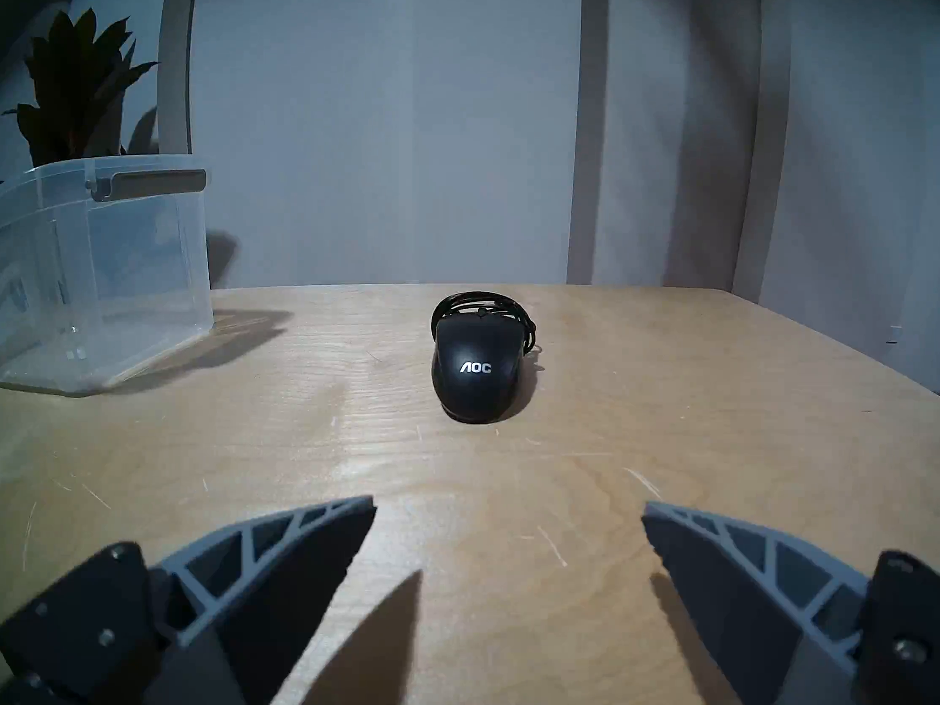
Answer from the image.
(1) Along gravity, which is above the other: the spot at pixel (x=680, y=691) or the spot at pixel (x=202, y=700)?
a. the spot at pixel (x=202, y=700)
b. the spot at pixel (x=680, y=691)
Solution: a.
